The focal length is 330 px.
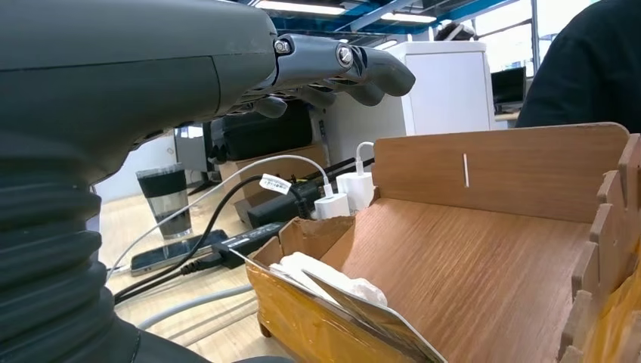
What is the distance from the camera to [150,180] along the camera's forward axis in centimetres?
59.1
